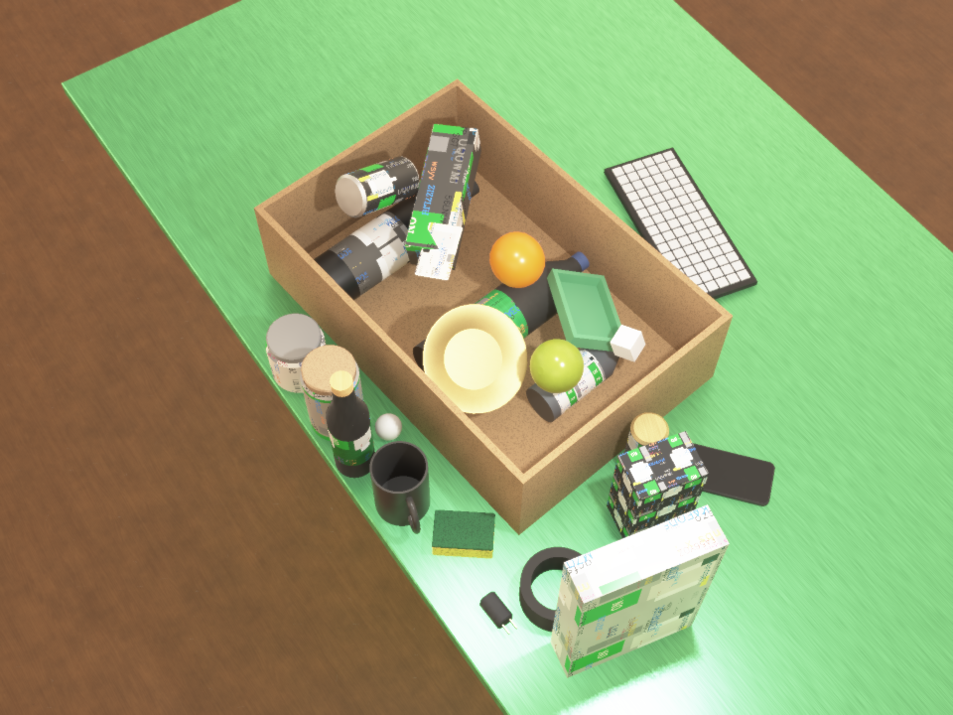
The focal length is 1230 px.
* **the box @ 444,186 distance to camera:** 1.88 m
* **pixel 674,524 vs the ball @ 388,426 nearer:** pixel 674,524
* **camera depth of the block @ 627,343:** 1.76 m
* **the phone @ 737,476 camera distance:** 1.79 m
* **the block @ 627,343–pixel 590,649 distance:** 0.44 m
* **the phone @ 737,476 ↔ the ball @ 388,426 distance:** 0.51 m
